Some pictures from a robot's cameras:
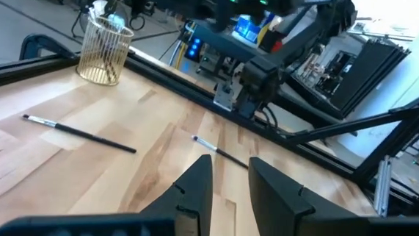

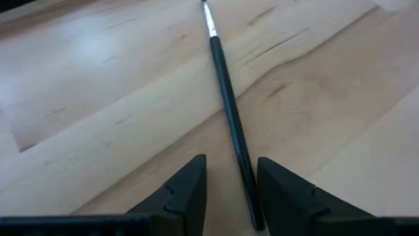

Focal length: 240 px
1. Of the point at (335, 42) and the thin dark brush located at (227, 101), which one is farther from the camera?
The point at (335, 42).
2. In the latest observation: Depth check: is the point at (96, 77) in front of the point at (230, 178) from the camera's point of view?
No.
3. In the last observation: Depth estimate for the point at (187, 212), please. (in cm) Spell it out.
Six centimetres.
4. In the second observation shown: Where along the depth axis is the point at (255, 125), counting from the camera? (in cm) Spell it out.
Twelve centimetres.
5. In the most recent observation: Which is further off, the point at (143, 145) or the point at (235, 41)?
The point at (235, 41).
